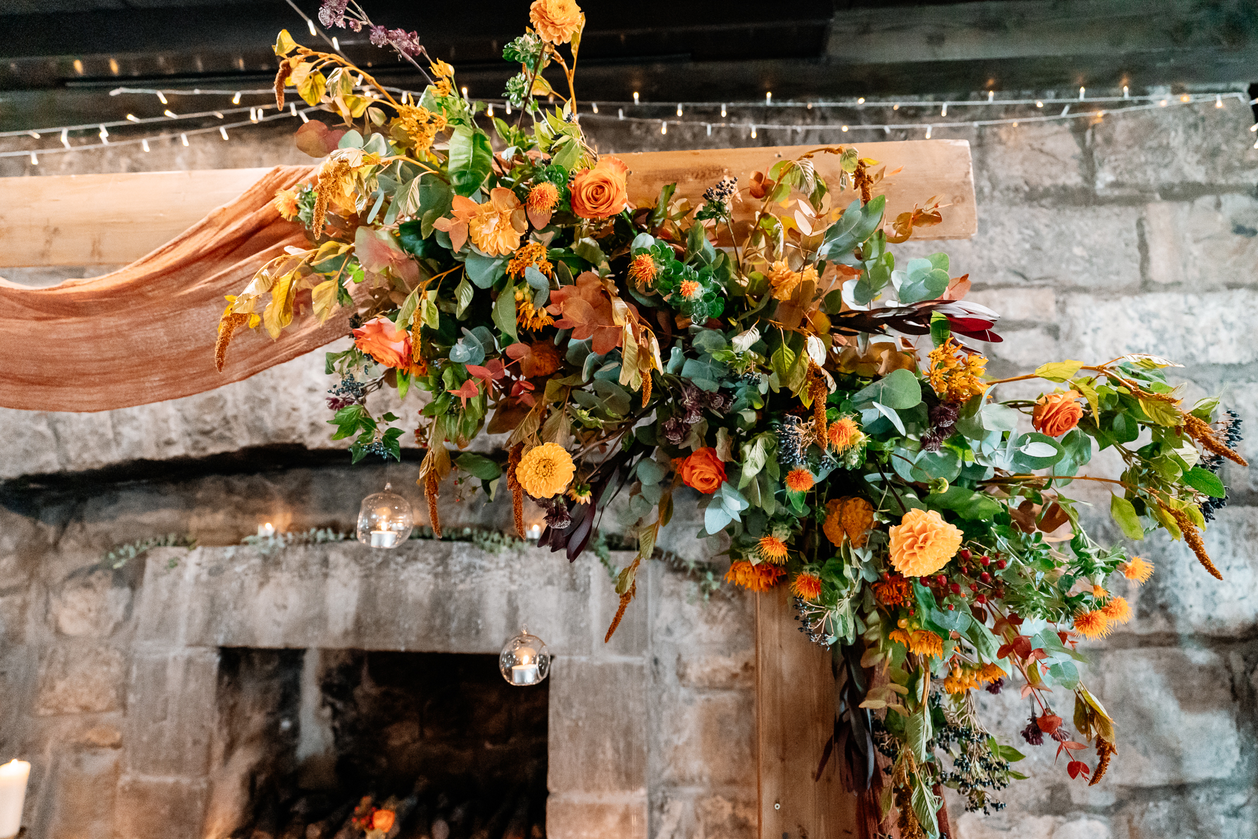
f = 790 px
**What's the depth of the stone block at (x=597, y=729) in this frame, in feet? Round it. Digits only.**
6

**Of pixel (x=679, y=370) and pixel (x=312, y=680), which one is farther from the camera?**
pixel (x=312, y=680)

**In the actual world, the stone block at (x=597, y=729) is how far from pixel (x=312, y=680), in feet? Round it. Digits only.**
3

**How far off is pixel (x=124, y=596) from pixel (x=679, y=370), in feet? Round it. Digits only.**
6

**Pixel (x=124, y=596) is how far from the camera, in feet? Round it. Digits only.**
6

